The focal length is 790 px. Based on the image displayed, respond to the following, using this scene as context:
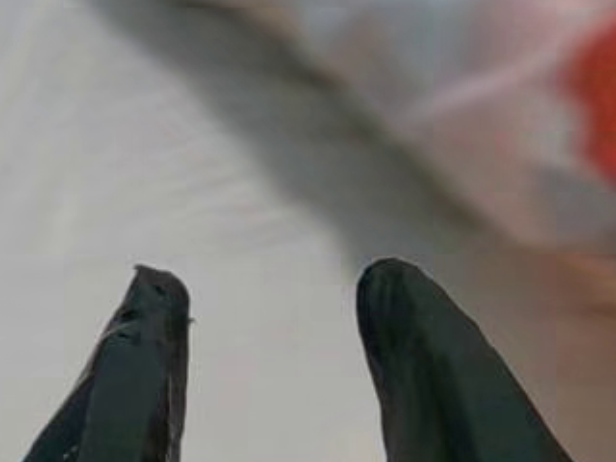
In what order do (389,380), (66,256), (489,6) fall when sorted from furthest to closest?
(66,256), (489,6), (389,380)

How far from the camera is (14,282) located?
0.376 metres

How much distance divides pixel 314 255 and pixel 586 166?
149 mm

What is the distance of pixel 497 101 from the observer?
24.1cm

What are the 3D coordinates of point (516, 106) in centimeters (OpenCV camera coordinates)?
(5.9, -3.6, 23.5)

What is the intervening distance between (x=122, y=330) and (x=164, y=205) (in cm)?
31.4

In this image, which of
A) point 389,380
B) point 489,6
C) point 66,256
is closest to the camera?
point 389,380

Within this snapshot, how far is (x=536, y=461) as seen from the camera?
71 mm

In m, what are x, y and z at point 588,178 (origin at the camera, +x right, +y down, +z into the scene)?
(0.073, -0.014, 0.220)

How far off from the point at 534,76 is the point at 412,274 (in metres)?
0.145

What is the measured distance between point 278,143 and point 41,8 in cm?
26.1

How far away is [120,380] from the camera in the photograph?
7.4 centimetres

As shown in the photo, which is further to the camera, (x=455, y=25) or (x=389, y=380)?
(x=455, y=25)

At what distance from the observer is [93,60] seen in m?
0.493

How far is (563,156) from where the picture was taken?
0.739 ft

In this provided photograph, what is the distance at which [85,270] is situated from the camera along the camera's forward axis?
373mm

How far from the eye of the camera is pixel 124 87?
1.529 ft

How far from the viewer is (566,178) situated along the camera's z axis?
227 millimetres

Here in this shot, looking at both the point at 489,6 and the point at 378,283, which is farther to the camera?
the point at 489,6

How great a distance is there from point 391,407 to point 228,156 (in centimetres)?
32.2

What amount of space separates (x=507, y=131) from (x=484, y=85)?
0.052 feet

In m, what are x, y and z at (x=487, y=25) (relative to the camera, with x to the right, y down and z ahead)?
(0.052, -0.060, 0.238)
